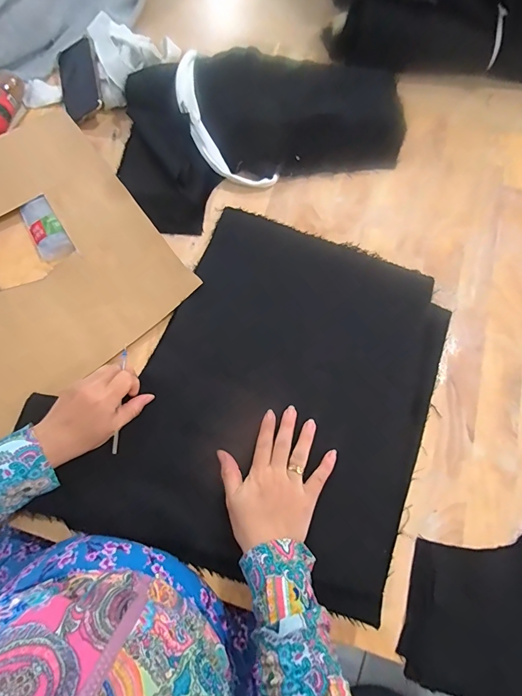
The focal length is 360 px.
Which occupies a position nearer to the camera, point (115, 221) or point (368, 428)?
point (368, 428)

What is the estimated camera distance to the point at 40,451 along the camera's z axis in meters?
0.380

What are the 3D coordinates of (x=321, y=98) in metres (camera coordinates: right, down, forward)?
(0.089, -0.370, 0.541)

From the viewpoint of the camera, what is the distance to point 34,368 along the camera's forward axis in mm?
470

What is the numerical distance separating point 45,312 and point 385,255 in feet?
1.582

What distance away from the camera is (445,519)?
16.76 inches

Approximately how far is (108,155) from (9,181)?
0.148 metres

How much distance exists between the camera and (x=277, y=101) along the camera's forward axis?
52.5 centimetres

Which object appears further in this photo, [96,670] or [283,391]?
[283,391]

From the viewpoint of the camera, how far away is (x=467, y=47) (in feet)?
2.085

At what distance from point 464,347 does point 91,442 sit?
19.27 inches

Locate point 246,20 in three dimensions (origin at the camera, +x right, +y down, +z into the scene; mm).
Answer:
(-30, -684, 761)

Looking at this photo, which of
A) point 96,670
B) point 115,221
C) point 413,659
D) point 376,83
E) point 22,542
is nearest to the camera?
point 96,670

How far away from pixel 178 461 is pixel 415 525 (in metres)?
0.289

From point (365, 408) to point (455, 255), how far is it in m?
0.273

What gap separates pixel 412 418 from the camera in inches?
18.08

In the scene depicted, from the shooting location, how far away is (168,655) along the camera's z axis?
0.239m

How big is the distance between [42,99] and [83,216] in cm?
26.8

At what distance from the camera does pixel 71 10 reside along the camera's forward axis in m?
0.646

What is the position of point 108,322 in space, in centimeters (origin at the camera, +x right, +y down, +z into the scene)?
(-20.4, -3.3, 48.6)

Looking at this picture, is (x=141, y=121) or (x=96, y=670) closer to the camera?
(x=96, y=670)

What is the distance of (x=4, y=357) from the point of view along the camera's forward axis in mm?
471

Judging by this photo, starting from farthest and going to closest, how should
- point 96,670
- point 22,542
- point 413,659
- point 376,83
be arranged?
point 376,83 → point 22,542 → point 413,659 → point 96,670
